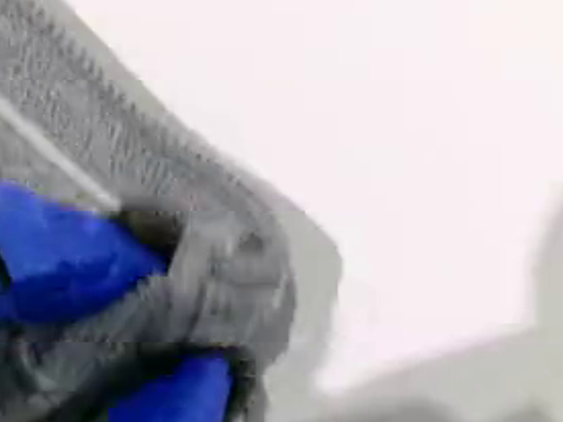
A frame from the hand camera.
* **the point at column 287, row 44 distance to camera (centimeters):** 13.5
* **est. distance the point at column 279, row 398 to the point at column 287, row 44 (centimeters):** 5.6
* **the point at column 478, row 31–the point at column 361, row 257 distance (centimeters):** 3.6
* **measured depth of the point at column 218, row 13 (centimeters):** 13.6
* **distance camera to the point at column 336, row 132 (centimeters):** 13.6
* **distance camera to the point at column 361, row 257 (centimeters):** 14.0
